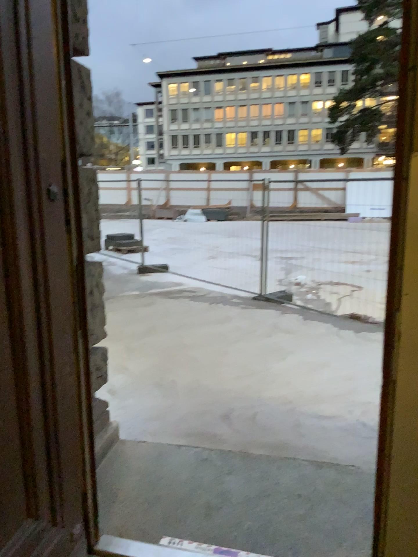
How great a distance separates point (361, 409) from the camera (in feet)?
10.4

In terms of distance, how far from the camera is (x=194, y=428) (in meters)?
2.90

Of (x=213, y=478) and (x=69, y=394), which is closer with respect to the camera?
(x=69, y=394)

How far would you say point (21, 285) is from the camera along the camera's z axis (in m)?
1.34

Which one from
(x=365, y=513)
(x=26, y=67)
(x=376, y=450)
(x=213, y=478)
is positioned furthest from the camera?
(x=213, y=478)

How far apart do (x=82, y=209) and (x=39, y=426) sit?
1.08 m

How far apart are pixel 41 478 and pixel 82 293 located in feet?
2.12

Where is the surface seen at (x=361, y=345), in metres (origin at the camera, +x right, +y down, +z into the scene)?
(1.53, 0.74, 4.62)

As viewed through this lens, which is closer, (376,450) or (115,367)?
(376,450)

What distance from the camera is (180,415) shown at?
10.2ft

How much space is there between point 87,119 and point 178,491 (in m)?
1.89

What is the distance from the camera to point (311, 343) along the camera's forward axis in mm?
4746

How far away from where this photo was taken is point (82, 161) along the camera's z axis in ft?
7.13

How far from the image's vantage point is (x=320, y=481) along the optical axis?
7.69 feet

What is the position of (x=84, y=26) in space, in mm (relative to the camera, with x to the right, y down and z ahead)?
(-558, -1117, 2094)

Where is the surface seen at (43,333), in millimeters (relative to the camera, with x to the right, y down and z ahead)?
(-524, 193, 1472)

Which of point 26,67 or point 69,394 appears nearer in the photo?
point 26,67

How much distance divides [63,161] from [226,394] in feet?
7.88

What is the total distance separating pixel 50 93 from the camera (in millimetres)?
1472

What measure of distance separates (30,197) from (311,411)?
2.47m

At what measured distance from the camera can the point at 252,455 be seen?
2594mm

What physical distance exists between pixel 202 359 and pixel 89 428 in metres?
2.55

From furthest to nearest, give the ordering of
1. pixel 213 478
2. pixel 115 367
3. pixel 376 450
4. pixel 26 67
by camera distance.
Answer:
pixel 115 367
pixel 213 478
pixel 376 450
pixel 26 67
